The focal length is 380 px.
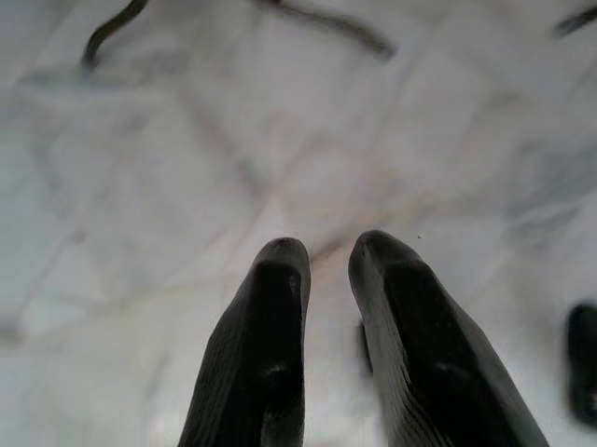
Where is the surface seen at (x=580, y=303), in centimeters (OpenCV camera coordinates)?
(47.9, 13.6, 65.0)

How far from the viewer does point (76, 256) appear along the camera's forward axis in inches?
32.42

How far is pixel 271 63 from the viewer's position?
83.0 cm

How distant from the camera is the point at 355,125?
80.2cm

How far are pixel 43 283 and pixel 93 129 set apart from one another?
1.180 ft

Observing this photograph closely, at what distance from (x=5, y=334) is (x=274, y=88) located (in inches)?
31.64

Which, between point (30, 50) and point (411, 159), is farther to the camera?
point (30, 50)

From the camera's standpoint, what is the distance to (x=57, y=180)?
844 mm

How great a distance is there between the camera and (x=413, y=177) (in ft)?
2.55

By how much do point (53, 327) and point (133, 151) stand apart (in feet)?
1.39

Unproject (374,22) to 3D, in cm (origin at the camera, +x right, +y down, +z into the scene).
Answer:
(15.7, -44.4, 82.7)

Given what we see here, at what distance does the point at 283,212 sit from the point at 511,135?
0.51m

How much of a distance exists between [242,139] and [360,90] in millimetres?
273

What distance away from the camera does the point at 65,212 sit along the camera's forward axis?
2.739 ft

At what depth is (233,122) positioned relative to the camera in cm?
82.1

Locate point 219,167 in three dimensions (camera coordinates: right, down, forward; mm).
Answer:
(-179, -123, 813)

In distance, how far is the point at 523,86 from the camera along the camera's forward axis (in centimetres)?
80.1

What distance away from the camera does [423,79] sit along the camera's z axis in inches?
31.79

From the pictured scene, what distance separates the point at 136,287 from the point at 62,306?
17.8 centimetres
